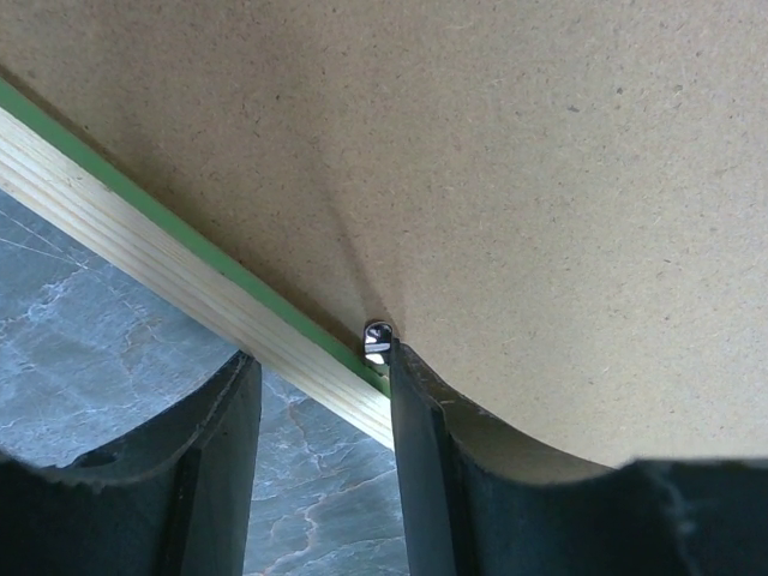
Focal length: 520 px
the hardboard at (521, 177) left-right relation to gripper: right
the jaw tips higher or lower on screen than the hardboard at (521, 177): lower
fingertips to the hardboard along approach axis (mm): 14
